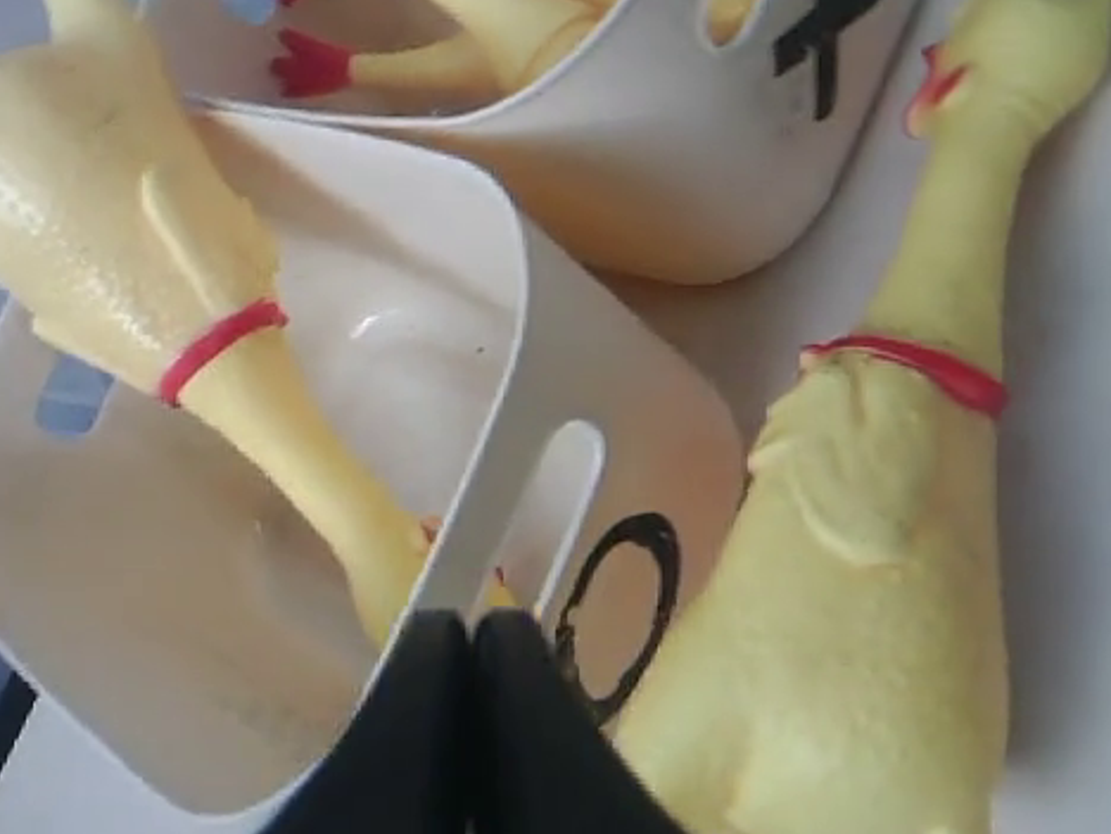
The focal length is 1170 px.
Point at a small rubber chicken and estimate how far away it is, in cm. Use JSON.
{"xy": [55, 150], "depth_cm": 35.5}
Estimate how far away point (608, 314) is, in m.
0.314
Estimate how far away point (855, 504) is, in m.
0.273
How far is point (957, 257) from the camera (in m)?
0.317
